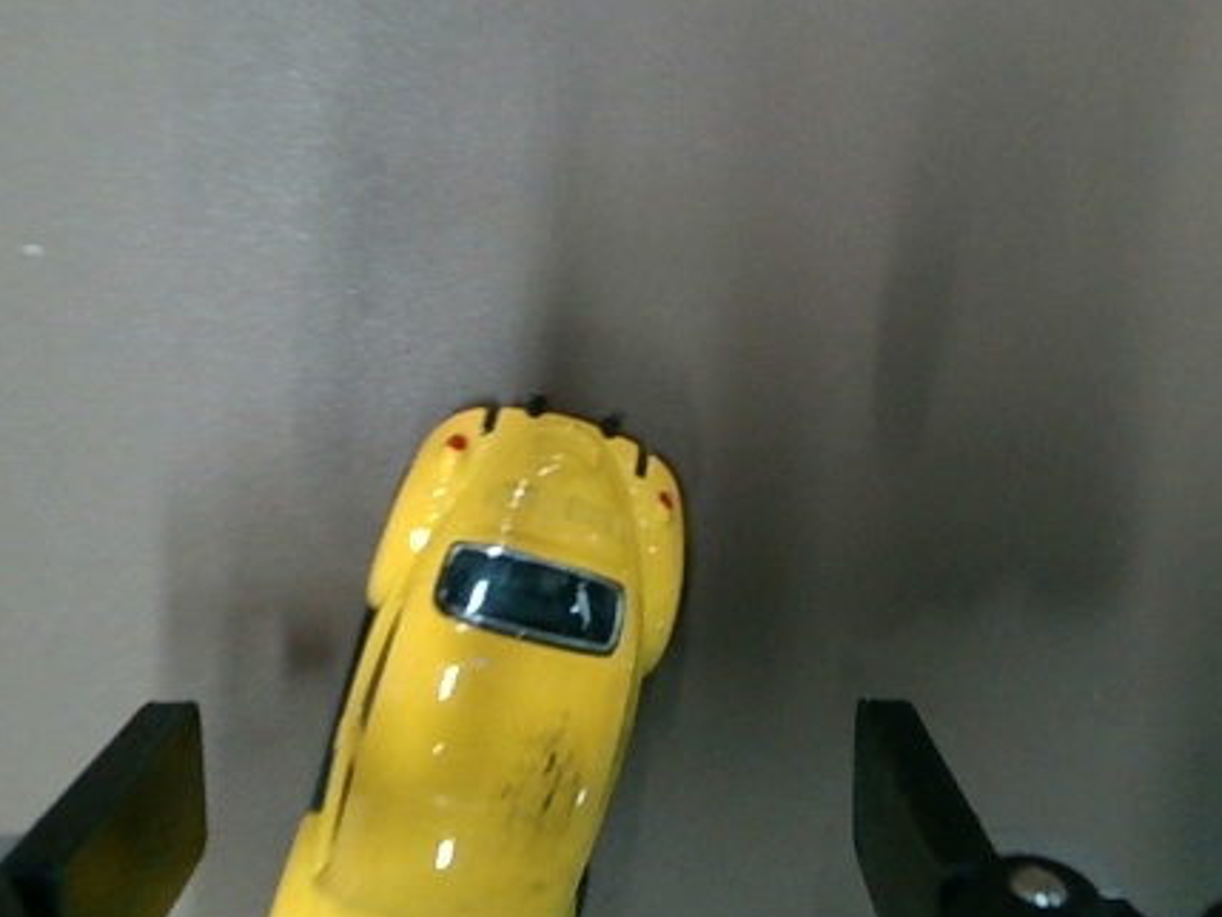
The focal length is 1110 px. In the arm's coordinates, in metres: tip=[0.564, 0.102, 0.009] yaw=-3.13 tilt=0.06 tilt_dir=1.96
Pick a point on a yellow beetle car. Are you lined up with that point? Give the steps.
Yellow beetle car: pixel (491, 736)
Where the gripper would land: (532, 722)
Offset right in the picture ~ -0.004 m
Offset up in the picture ~ 0.012 m
Picture right, in the arm's axes = (cos(yaw), sin(yaw)) = (cos(-3.13), sin(-3.13)) = (-1.000, -0.012)
Picture up, in the arm's axes = (-sin(yaw), cos(yaw)) = (0.012, -1.000)
Move = offset right * picture right + offset up * picture up = -0.004 * (-1.000, -0.012) + 0.012 * (0.012, -1.000) = (0.004, -0.012) m
New position = tip + move = (0.564, 0.102) + (0.004, -0.012) = (0.568, 0.090) m
Length of the move = sqrt(0.004**2 + (-0.012)**2) = 0.013 m
Lined up (within 0.02 m)? 0.013 < 0.02, so yes
